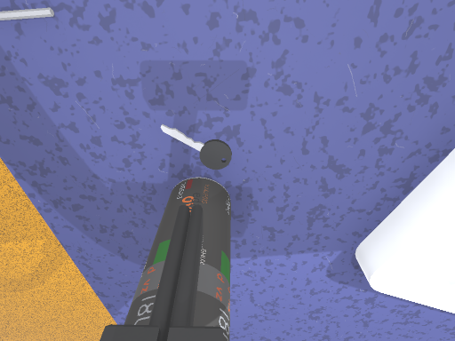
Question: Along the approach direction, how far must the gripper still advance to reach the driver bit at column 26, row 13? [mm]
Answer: Roughly 74 mm

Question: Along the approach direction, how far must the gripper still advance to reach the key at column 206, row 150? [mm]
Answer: Roughly 71 mm

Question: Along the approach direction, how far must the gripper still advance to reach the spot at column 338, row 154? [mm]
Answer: Roughly 73 mm

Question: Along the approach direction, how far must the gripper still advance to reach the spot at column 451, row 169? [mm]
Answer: Roughly 60 mm

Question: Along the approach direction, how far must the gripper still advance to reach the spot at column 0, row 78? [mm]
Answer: Roughly 78 mm

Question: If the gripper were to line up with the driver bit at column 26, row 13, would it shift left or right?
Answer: Left

